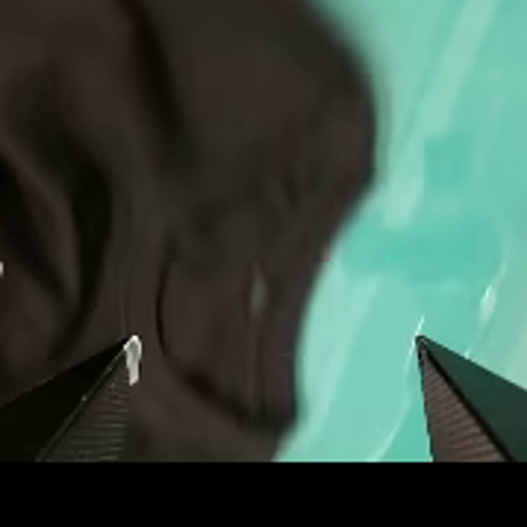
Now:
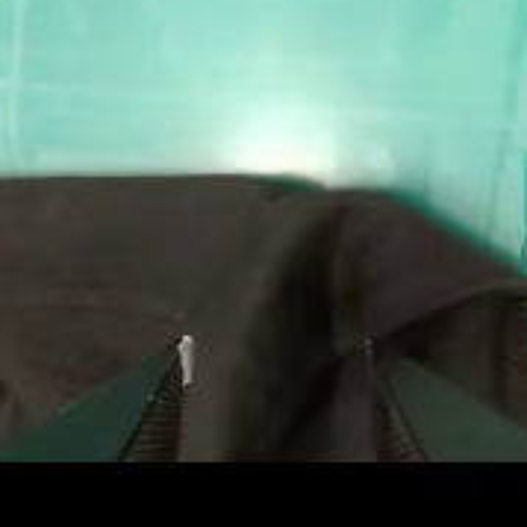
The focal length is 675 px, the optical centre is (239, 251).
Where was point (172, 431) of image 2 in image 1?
on the gripper
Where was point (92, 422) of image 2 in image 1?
on the gripper
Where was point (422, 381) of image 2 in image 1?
on the gripper
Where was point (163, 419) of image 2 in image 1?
on the gripper
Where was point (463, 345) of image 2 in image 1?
out of view
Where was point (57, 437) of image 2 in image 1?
on the gripper
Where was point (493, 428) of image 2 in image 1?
on the gripper
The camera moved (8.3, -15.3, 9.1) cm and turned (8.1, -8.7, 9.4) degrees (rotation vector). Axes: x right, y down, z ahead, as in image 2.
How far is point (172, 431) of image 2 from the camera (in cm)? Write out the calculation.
In image 1: it moves with the camera, so can't triangulate
Depth by eye ≈ 15.1 cm
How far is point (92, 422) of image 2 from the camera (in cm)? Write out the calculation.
In image 1: it moves with the camera, so can't triangulate
Depth by eye ≈ 11.9 cm
